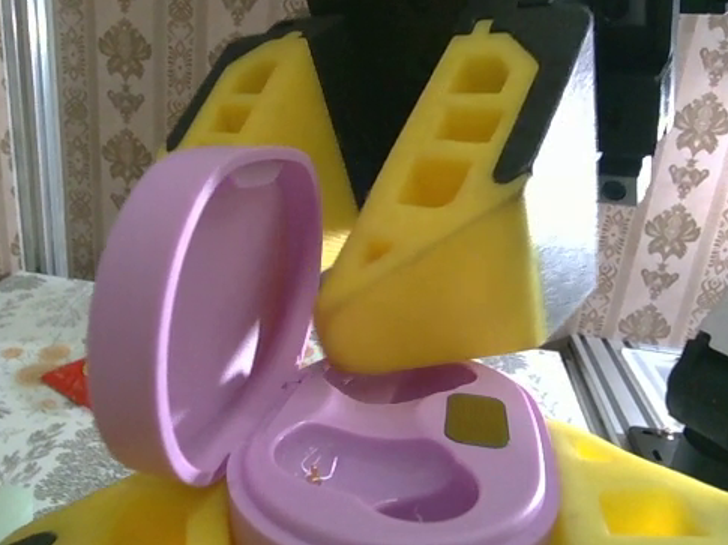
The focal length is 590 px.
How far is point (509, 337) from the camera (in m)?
0.10
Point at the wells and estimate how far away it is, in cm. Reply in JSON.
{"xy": [336, 466], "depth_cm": 7.3}
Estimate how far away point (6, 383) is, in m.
0.53
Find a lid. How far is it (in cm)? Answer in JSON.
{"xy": [204, 308], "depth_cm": 7.3}
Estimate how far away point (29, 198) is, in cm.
76.1
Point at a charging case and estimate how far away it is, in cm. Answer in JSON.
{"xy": [398, 494], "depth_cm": 7.0}
